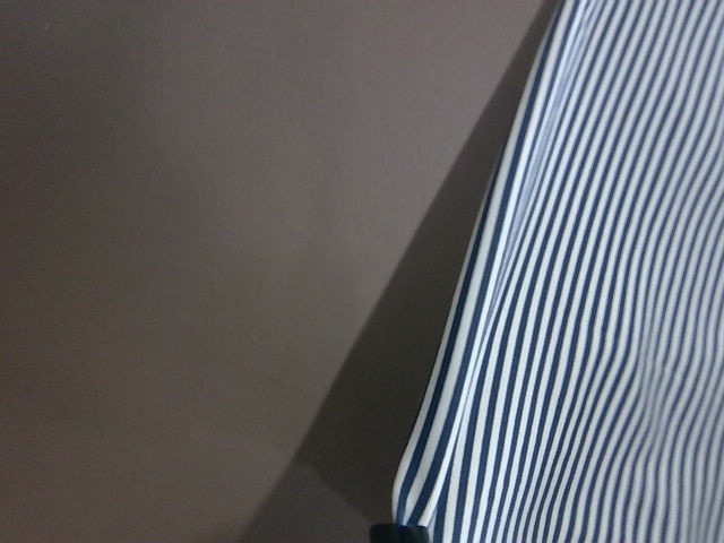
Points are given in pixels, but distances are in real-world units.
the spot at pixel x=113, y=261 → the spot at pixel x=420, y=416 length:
124 mm
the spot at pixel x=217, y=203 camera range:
197 mm
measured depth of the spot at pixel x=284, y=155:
204 mm
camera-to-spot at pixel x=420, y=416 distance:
197 mm
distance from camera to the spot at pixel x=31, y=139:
182 mm
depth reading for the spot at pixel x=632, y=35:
246 mm
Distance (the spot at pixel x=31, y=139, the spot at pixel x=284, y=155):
88 mm
